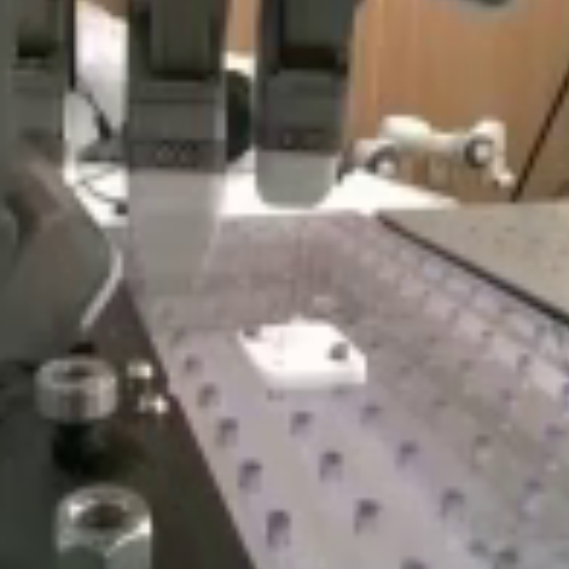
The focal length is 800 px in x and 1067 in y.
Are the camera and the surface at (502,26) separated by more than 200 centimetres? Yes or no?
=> yes
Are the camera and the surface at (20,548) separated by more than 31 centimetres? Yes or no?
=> no
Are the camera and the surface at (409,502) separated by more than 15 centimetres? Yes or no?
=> yes
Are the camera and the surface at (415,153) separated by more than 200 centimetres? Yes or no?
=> yes
